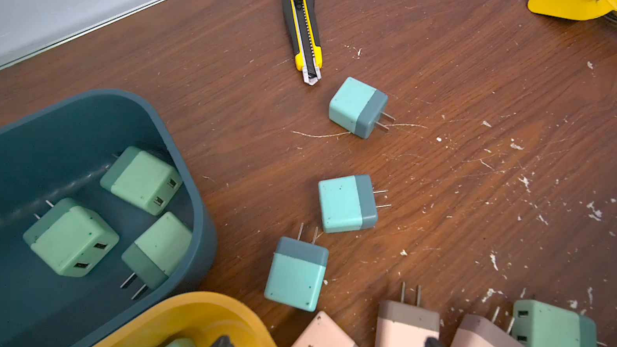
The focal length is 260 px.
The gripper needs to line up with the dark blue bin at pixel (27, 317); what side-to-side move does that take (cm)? 23.4 cm left.
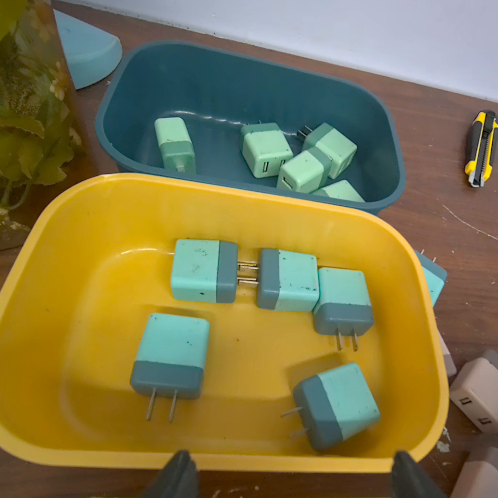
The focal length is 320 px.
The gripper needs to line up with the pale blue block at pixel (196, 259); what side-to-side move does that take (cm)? 6.7 cm left.
